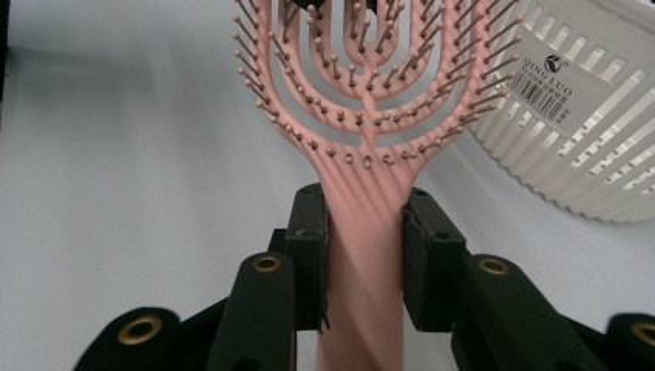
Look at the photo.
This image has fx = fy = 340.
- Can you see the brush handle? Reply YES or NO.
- YES
